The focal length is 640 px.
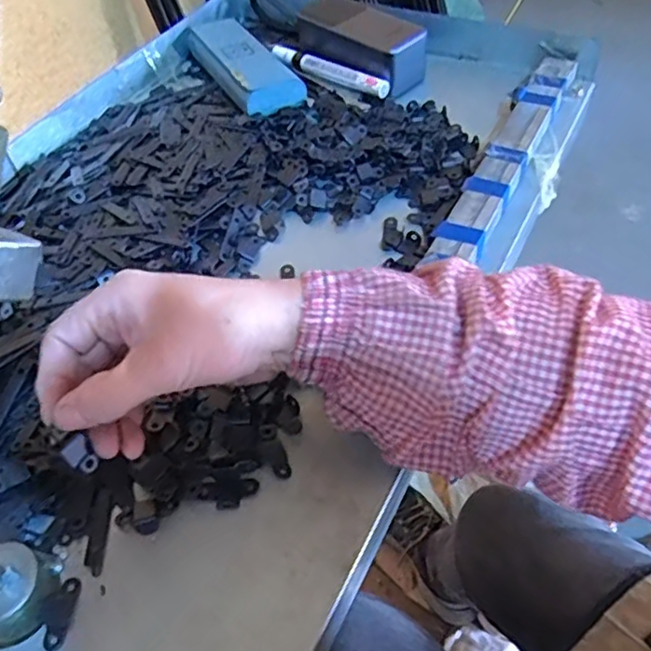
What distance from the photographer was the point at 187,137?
561mm

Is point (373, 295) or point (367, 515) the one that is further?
point (367, 515)

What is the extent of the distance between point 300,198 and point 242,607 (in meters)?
0.298

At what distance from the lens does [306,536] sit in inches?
13.26

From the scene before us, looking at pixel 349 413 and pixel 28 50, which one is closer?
pixel 349 413

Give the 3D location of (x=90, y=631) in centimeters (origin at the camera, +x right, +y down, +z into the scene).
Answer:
(-11.6, 15.1, 31.5)

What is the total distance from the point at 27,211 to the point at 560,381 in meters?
0.412

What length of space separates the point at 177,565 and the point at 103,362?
0.112 m

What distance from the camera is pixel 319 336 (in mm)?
308

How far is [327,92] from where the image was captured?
60.9 centimetres

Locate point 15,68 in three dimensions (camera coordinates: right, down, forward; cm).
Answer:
(-60.0, -49.7, 123.2)

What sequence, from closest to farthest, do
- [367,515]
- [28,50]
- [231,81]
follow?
1. [367,515]
2. [231,81]
3. [28,50]

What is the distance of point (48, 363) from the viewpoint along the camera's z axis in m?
0.306

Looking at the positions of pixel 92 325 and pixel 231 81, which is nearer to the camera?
pixel 92 325

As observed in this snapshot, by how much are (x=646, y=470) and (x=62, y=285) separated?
1.225 ft

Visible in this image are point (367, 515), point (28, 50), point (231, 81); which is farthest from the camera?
point (28, 50)

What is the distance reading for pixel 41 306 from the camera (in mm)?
432

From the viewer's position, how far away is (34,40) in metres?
1.250

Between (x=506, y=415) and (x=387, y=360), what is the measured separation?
0.225ft

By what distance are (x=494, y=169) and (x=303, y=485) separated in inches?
11.22

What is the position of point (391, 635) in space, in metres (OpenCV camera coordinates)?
(0.051, 0.242, 0.502)

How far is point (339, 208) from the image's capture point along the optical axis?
0.499 m

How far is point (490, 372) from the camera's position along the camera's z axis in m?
0.305
